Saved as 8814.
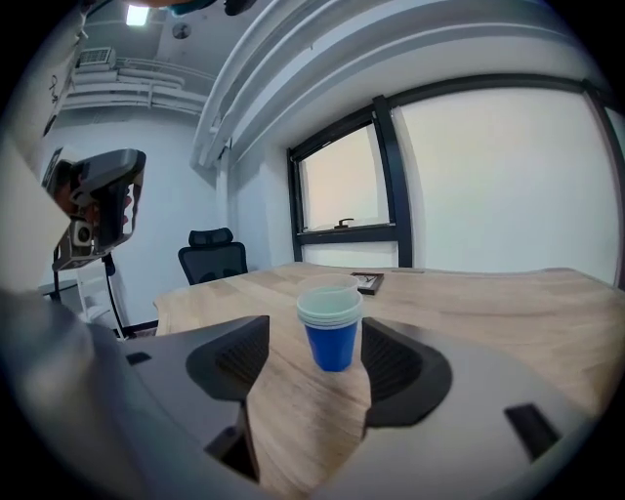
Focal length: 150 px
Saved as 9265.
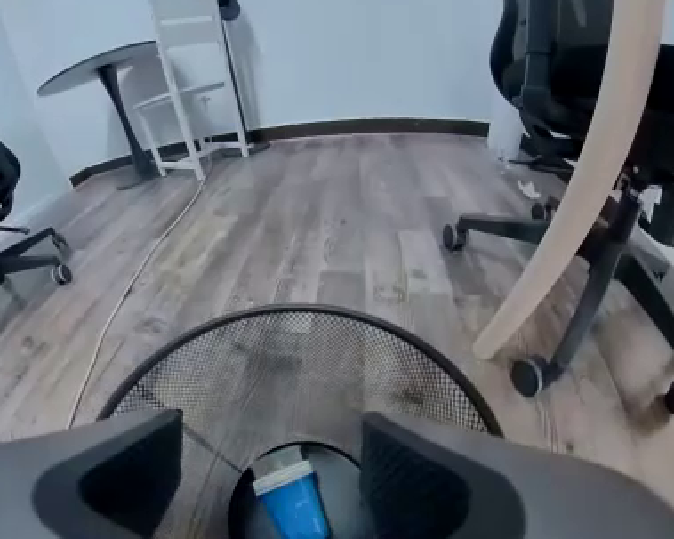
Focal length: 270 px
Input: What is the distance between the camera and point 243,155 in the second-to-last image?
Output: Around 150.3 cm.
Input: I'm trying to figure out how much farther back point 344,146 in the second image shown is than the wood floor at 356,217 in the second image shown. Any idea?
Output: About 59.3 cm further away.
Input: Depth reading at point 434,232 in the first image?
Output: Its depth is about 68.9 cm.
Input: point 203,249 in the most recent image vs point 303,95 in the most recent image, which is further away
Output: I'd go with point 303,95 in the most recent image.
